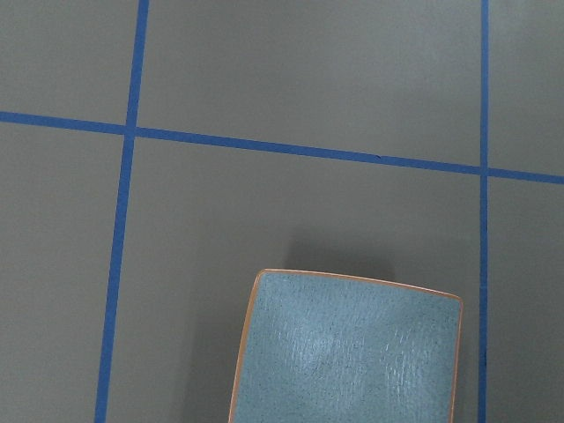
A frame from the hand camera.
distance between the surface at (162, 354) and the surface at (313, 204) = 21.8 cm
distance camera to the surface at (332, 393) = 37.7 cm
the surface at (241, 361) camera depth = 36.0 cm
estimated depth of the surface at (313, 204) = 44.7 cm
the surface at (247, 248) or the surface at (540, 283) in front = the surface at (247, 248)
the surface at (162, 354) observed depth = 40.3 cm
